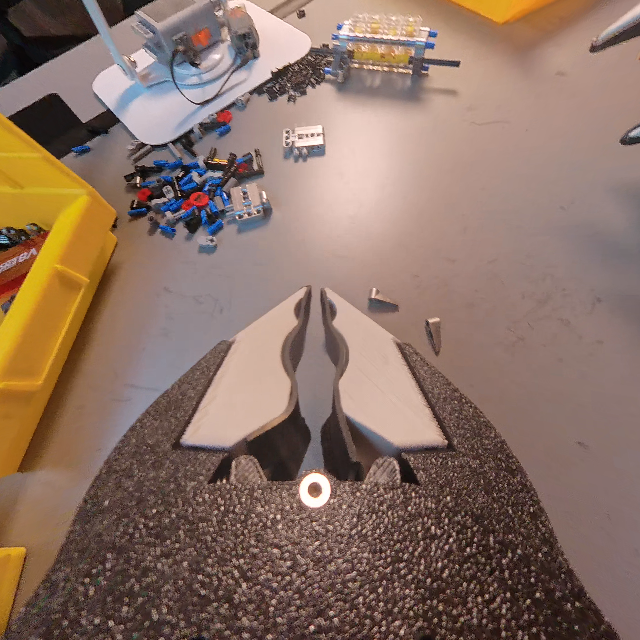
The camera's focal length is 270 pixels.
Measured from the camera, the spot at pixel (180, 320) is 20.9 centimetres away.
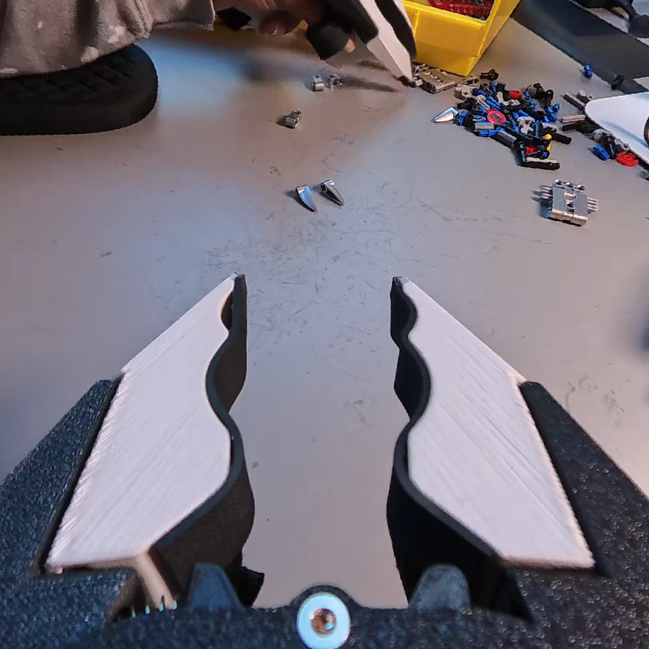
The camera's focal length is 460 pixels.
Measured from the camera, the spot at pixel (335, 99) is 40.5 centimetres away.
